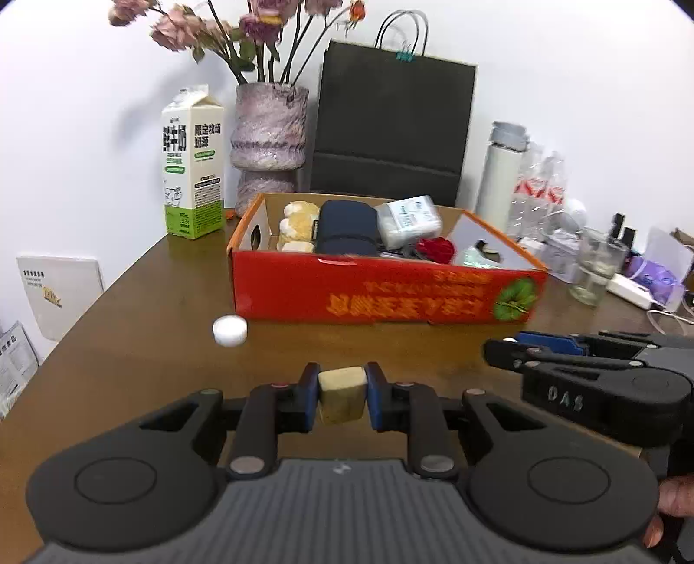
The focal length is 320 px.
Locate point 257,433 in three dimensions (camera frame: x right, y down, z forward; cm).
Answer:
(-2.1, 3.4, 7.1)

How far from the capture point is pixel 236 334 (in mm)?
258

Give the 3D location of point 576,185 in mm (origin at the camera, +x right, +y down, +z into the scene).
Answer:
(566, -255, 605)

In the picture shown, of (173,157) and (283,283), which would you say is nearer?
(283,283)

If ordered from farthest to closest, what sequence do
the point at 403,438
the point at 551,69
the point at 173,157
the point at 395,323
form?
the point at 551,69 > the point at 173,157 > the point at 395,323 > the point at 403,438

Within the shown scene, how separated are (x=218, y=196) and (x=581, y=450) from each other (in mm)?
514

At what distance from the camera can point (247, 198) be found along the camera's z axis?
0.519 meters

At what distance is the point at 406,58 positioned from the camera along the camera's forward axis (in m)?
0.420

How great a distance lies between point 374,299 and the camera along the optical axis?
0.949 feet

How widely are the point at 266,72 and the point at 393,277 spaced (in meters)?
0.408

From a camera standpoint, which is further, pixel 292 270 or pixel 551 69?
pixel 551 69

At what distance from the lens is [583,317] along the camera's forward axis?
36.6 centimetres

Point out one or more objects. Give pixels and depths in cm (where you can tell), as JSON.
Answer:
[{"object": "glass jar", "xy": [597, 269]}, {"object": "dark blue pouch", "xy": [347, 228], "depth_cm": 34.6}, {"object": "white bottle cap", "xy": [229, 330], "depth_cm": 25.9}, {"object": "milk carton", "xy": [193, 162], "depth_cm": 39.3}, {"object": "black paper bag", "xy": [390, 129], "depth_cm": 47.2}, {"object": "red cardboard box", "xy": [382, 290], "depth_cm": 28.5}]

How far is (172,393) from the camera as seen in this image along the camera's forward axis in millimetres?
202

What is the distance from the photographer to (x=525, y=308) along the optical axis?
1.045 feet

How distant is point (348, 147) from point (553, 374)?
1.512 ft

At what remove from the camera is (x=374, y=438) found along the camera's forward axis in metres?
0.194

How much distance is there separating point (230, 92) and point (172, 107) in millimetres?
196
